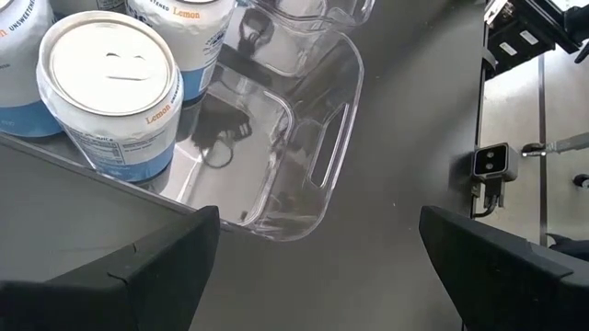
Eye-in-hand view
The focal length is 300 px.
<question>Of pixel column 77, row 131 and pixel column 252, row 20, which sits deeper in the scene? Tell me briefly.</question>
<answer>My answer is pixel column 252, row 20.</answer>
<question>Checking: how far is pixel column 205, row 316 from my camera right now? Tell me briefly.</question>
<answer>It's about 9.5 inches away.</answer>
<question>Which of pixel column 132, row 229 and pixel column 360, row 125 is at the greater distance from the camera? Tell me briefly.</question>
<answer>Farther: pixel column 360, row 125</answer>
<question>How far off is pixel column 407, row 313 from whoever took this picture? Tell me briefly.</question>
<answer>Depth: 12.6 inches.</answer>
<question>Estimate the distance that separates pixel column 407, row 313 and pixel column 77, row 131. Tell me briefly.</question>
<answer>Around 13.3 inches, point to point.</answer>
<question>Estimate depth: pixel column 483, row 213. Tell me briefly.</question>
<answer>Its depth is about 15.6 inches.</answer>
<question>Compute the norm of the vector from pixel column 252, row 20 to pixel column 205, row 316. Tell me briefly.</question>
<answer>Estimated: 10.6 inches.</answer>
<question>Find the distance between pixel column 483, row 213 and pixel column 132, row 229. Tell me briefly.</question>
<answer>The distance is about 16.2 inches.</answer>
